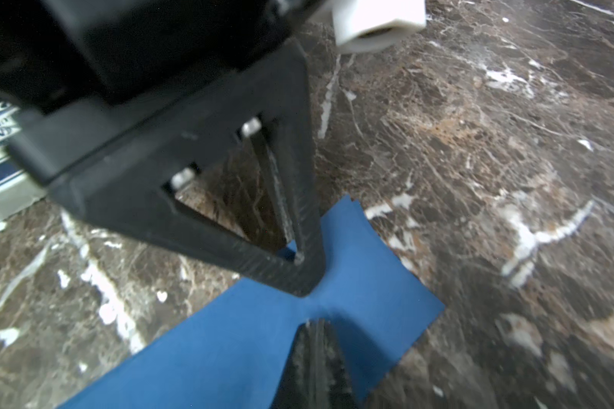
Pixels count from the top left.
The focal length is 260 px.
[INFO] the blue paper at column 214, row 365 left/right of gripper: left
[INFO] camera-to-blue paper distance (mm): 95
